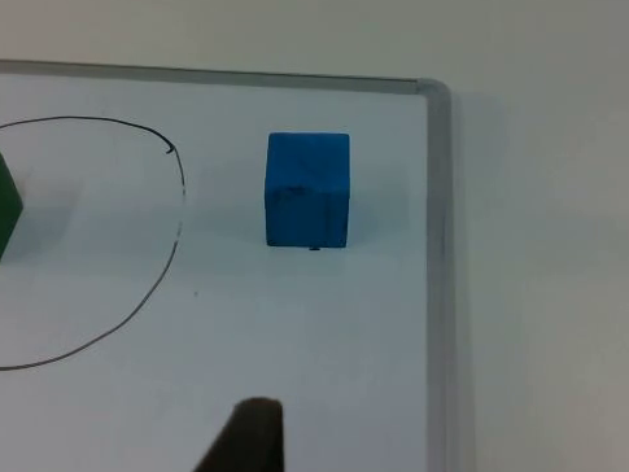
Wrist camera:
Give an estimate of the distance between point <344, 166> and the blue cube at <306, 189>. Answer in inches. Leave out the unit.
1.1
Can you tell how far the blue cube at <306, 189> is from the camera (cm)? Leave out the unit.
44.6
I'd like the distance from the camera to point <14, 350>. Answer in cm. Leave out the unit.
43.9
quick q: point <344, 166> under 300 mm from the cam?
no
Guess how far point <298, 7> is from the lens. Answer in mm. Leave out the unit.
662
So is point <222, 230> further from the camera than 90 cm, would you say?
no
